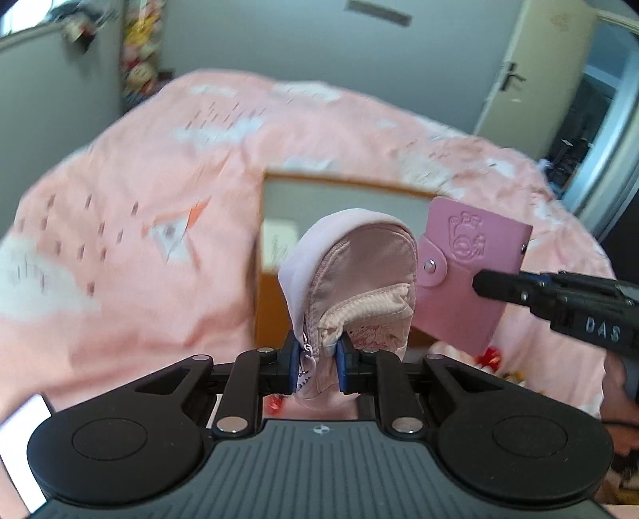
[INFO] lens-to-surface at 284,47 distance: 1.56m.
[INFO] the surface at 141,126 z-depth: 0.60m.
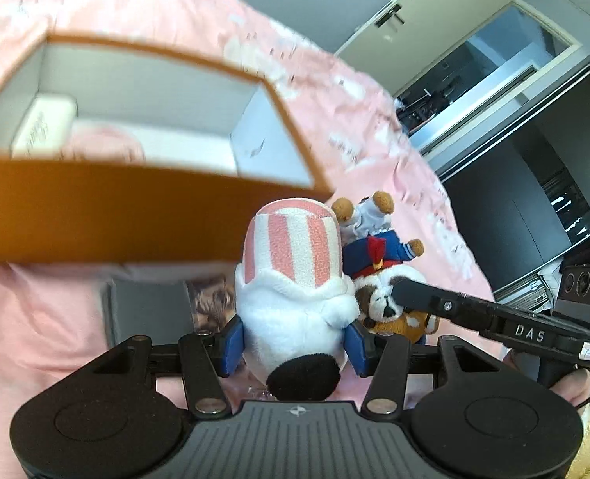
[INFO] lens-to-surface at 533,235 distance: 1.37m.
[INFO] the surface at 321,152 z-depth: 0.48m.
